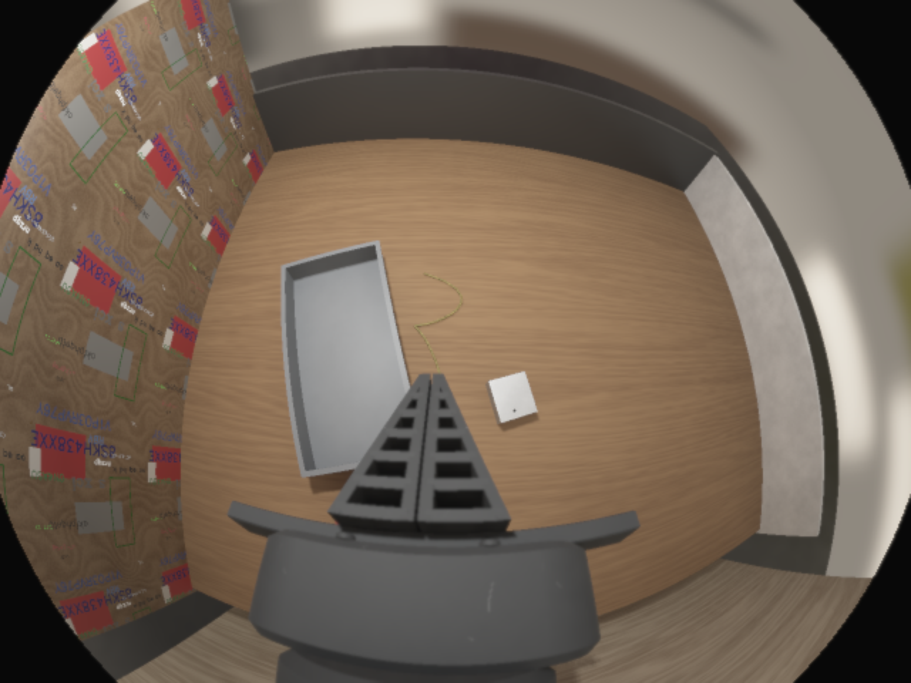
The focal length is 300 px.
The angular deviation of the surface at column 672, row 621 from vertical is 0°.
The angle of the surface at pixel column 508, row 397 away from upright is 90°.
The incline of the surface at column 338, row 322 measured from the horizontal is 0°.
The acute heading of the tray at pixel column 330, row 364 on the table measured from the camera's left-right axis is 75°.
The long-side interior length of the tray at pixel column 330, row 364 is 0.31 meters.
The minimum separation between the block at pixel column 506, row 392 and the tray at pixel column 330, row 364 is 0.10 meters.
